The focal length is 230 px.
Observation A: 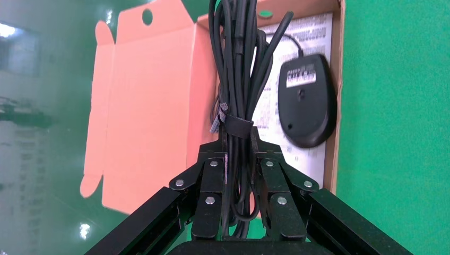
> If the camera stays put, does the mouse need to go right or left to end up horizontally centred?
Left
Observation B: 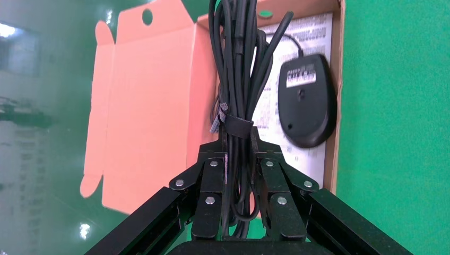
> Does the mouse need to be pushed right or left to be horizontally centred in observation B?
Left
